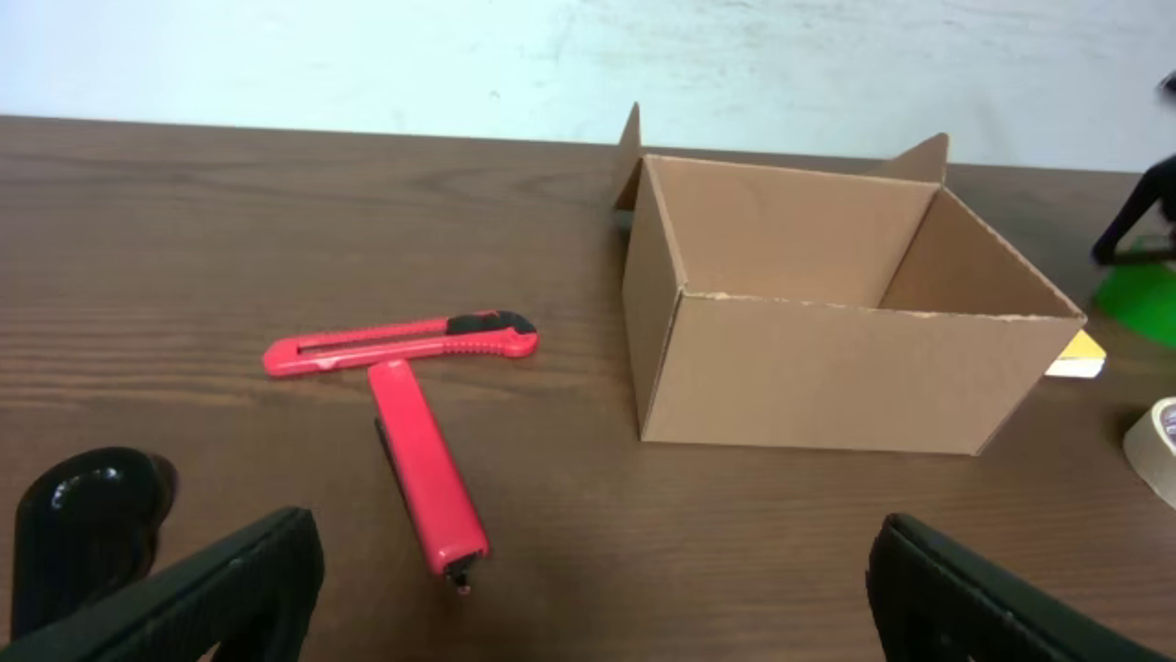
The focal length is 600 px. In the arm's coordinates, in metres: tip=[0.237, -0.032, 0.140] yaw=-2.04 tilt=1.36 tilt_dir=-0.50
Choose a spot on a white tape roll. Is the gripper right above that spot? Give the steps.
White tape roll: at (1149, 442)
Where the gripper would land: below the picture
Error right in the picture ≈ 0.321 m
Error up in the picture ≈ 0.161 m
Picture right, in the arm's axes = (cos(yaw), sin(yaw)) = (cos(-2.04), sin(-2.04)) = (-0.452, -0.892)
Picture up, in the arm's axes = (-sin(yaw), cos(yaw)) = (0.892, -0.452)
Move = error right × picture right + error up × picture up = 0.321 × (-0.452, -0.892) + 0.161 × (0.892, -0.452) = (-0.001, -0.359) m
Goal = tip + move = (0.237, -0.032) + (-0.001, -0.359) = (0.236, -0.391) m
Length of the move = √((-0.001)² + (-0.359)²) = 0.359 m
Lined up (within 0.02 m)? 0.359 ≥ 0.02, so no
